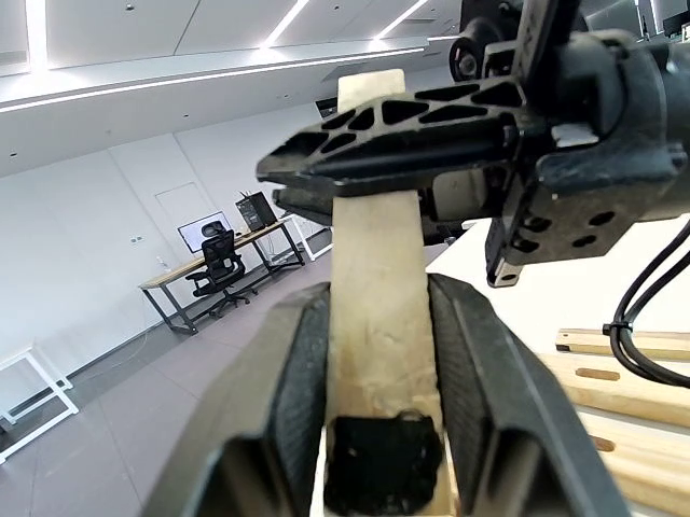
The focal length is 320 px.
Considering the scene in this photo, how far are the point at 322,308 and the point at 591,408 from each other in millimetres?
290

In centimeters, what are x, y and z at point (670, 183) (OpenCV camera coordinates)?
(8.3, -2.4, 8.5)

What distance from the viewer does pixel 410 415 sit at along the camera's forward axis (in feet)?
0.234

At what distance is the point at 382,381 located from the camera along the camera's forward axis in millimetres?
74

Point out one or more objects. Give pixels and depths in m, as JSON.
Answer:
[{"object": "leg", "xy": [377, 269], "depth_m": 0.084}]

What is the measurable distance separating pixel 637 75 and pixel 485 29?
11.4cm

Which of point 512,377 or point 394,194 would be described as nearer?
point 512,377

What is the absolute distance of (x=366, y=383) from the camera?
75 millimetres

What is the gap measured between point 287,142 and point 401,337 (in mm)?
68

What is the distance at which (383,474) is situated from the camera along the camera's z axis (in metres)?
0.068

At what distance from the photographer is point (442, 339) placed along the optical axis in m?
0.075

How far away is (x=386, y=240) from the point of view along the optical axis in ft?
0.280

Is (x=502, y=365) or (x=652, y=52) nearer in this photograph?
(x=502, y=365)

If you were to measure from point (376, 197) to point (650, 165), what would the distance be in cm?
7.2

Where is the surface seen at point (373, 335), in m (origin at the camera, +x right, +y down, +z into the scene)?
(0.005, 0.014, 0.078)

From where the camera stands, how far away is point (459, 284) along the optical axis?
0.076 meters

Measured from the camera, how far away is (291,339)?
0.064 meters

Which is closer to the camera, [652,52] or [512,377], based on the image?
[512,377]
